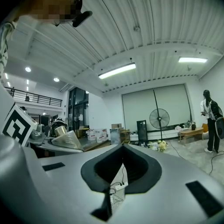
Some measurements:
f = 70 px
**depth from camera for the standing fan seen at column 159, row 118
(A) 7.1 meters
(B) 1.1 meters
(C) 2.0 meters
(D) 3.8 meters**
C

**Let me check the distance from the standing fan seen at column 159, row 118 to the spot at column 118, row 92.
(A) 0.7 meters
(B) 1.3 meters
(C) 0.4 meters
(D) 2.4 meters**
D

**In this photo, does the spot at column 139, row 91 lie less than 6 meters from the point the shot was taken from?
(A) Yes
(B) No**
A

